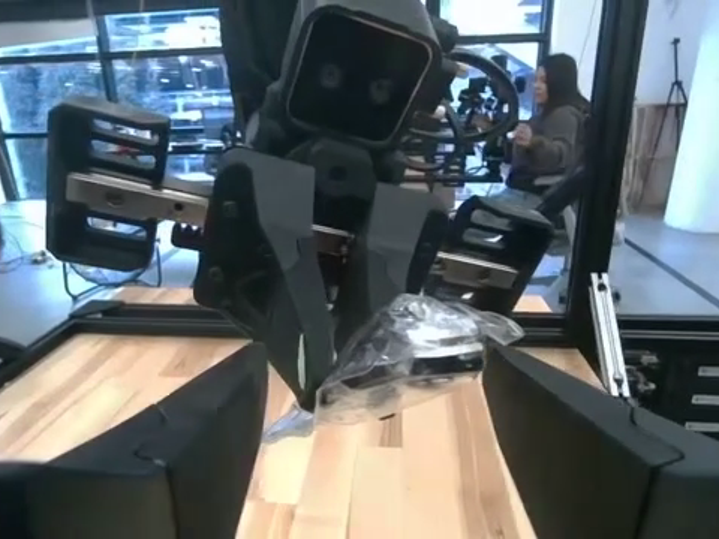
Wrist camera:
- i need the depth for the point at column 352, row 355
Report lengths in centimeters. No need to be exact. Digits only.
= 12
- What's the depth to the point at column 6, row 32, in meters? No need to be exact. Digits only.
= 4.24
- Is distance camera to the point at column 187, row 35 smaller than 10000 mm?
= yes
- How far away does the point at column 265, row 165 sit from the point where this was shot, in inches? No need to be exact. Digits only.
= 6
